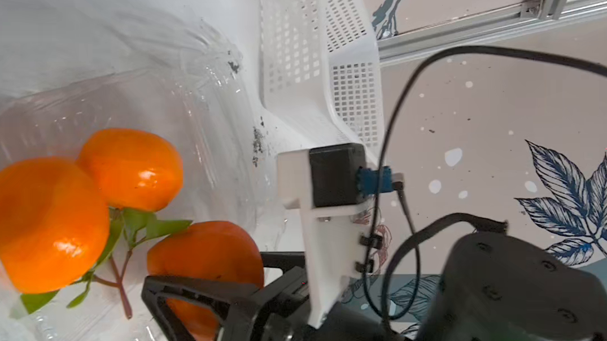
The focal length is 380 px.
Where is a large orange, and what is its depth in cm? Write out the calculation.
Pixel: (134, 165)
Edges: (124, 207), (135, 130)
Span in pixels = √((135 - 124)² + (207 - 130)²) = 78 px
Real span ≈ 4.4 cm
Depth = focal length · real span / span in pixels = 380 · 4.4 / 78 = 21.4 cm
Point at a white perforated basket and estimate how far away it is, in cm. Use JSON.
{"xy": [318, 42], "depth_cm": 44.1}
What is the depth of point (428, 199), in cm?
71.9
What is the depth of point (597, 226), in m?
0.602
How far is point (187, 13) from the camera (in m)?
0.371
